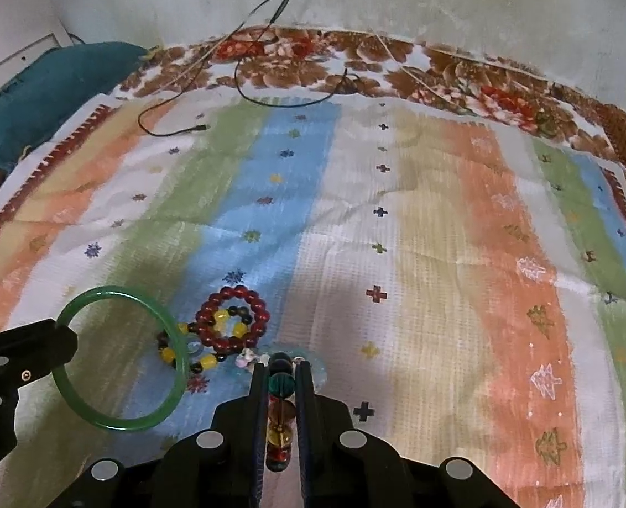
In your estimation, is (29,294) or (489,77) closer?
(29,294)

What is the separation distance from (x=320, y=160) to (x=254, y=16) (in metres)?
0.641

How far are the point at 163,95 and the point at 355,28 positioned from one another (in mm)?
524

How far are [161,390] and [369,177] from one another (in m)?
0.362

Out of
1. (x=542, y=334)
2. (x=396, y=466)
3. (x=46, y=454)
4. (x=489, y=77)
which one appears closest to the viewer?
(x=396, y=466)

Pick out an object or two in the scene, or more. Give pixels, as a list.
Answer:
- multicoloured bead bracelet (280,414)

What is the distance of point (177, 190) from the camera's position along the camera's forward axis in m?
0.436

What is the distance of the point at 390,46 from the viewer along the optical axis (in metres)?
0.734

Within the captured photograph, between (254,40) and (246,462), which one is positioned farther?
(254,40)

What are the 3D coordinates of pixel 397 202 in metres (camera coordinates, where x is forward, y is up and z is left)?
(0.410, 0.065, -0.105)

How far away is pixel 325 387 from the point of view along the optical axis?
0.848 feet

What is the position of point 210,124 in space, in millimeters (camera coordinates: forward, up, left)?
(557, 235, 177)

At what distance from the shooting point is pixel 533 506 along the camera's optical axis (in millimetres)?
179

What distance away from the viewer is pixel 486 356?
277 mm

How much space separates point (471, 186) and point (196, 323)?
405 millimetres

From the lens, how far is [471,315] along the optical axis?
0.306 meters

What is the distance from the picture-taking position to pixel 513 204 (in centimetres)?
43.4

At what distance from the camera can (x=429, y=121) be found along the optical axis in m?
0.580
